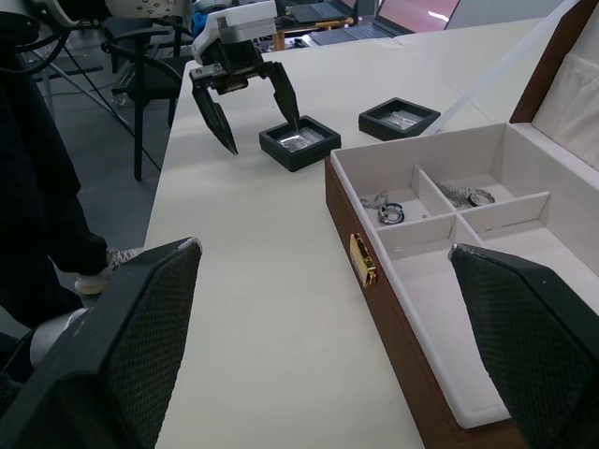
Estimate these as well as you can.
Which is nearer to us in this shot, pixel (523, 123) or pixel (273, 163)? Reply in plain English.
The closer one is pixel (523, 123).
Give the depth of pixel (318, 124) relative to the camera. Reply in plain English.
I'd say 425mm.
depth from camera for pixel (365, 404)
Reply in plain English.
Around 208mm.
Looking at this photo, what's the depth of pixel (171, 273)? Reply in plain English.
Maybe 80mm.
